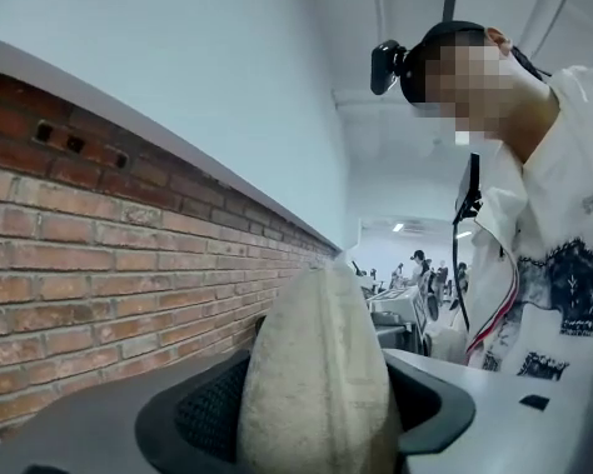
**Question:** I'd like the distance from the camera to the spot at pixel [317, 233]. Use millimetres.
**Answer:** 1447

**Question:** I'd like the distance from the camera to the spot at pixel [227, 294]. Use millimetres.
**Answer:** 734

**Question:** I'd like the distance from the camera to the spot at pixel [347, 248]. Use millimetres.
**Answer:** 2666

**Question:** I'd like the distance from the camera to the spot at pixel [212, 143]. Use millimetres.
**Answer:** 453

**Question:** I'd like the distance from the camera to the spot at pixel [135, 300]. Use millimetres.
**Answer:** 392

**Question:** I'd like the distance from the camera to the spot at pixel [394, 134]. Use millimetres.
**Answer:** 1998

